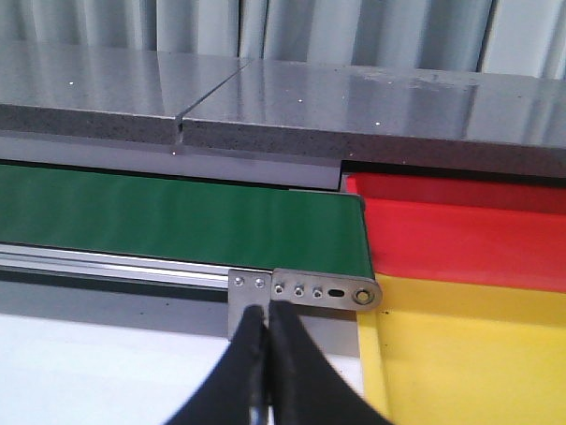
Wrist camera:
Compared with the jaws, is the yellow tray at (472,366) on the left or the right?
Right.
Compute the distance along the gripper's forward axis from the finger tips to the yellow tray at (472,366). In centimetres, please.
19.4 cm.
